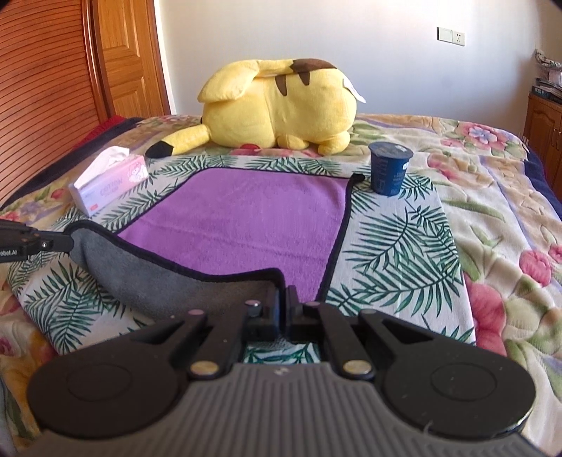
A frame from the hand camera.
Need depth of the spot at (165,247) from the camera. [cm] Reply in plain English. The z-distance from the camera to the spot at (165,247) is 29.1 centimeters.
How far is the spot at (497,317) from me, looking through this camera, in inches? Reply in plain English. The spot at (497,317) has a depth from the camera of 7.8 inches.
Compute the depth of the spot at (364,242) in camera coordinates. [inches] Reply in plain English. The spot at (364,242) appears at a camera distance of 11.2 inches.
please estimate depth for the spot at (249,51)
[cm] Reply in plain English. Measured from the camera, the spot at (249,51) is 131.8 centimeters away.
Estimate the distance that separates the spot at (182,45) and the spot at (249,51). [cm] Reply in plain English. The spot at (249,51) lies at a distance from the spot at (182,45) of about 53.4 centimeters.
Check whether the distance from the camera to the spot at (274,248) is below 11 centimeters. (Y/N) N
